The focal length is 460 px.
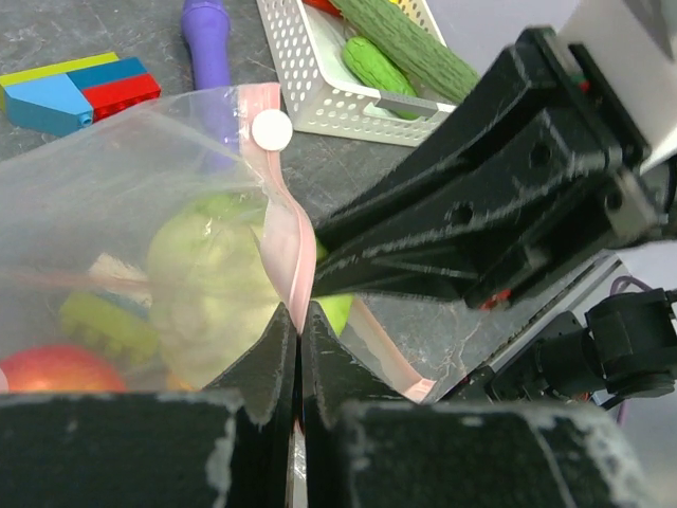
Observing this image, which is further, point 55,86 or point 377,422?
point 55,86

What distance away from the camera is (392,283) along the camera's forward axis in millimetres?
202

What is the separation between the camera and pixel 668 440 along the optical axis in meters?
0.583

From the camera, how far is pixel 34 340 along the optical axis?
27.0cm

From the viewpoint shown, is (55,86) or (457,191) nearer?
(457,191)

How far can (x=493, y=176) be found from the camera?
155mm

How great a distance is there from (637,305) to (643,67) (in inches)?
13.68

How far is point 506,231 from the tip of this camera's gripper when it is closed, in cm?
8.2

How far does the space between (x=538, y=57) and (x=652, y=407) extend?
0.613 meters

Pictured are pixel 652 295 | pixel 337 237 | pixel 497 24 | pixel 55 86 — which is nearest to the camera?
pixel 337 237

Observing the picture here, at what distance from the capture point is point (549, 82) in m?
0.148

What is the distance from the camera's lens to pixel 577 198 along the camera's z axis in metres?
0.146

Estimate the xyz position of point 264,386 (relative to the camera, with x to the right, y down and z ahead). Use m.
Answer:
(-0.013, 0.024, 0.081)

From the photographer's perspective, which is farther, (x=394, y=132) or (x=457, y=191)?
(x=394, y=132)

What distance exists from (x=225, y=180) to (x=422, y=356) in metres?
0.314

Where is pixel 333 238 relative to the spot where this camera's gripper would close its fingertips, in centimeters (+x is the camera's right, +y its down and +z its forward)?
(1.0, -2.6, 4.6)

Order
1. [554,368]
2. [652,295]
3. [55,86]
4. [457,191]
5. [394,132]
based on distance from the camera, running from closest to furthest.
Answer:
[457,191] < [55,86] < [652,295] < [554,368] < [394,132]

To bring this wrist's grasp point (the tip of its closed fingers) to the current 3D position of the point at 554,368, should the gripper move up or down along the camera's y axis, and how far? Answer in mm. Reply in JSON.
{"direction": "down", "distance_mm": 99}

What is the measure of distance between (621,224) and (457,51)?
28.45 inches

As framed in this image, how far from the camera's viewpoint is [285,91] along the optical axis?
1.615 ft

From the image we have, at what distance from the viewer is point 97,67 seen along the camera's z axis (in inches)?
14.16

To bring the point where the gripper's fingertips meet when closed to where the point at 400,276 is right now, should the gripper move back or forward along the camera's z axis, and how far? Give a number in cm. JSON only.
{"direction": "forward", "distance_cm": 5.1}

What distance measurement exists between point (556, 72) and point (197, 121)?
0.136 m

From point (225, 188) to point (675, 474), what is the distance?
0.645 m

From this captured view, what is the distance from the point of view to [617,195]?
0.141 m

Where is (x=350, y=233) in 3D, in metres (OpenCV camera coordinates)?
(0.005, -0.009, 0.193)

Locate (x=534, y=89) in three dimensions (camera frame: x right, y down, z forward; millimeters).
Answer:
(61, -52, 148)
